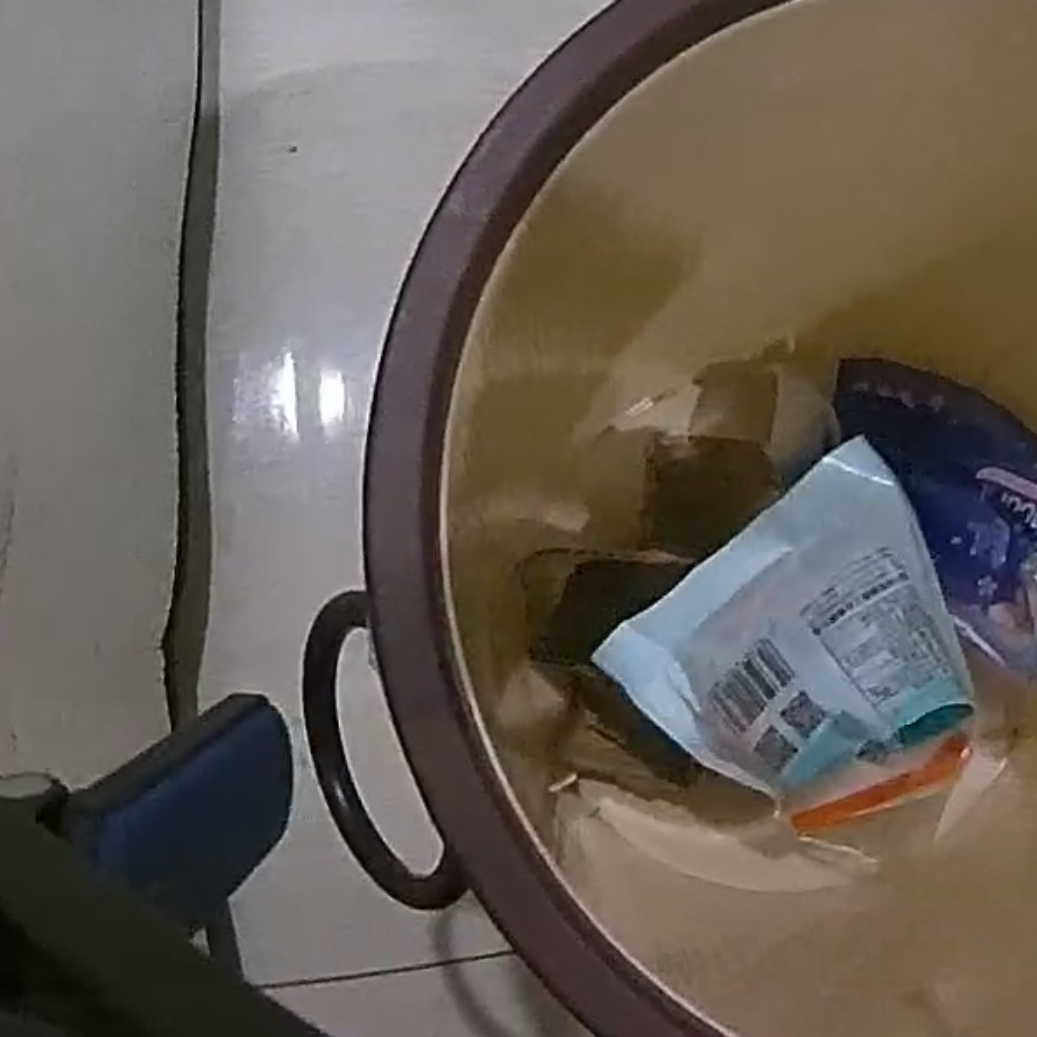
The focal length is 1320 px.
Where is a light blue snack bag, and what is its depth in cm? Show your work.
Location: (803, 650)
Edges: (691, 753), (929, 559)
Apparent size = sqrt((929 - 691)^2 + (753 - 559)^2) = 307 px
Real size ≈ 9.5 cm
Depth = focal length * real size / apparent size = 1320 * 9.5 / 307 = 40.8 cm
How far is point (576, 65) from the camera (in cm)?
22.2
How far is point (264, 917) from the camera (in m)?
0.412
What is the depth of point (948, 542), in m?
0.428
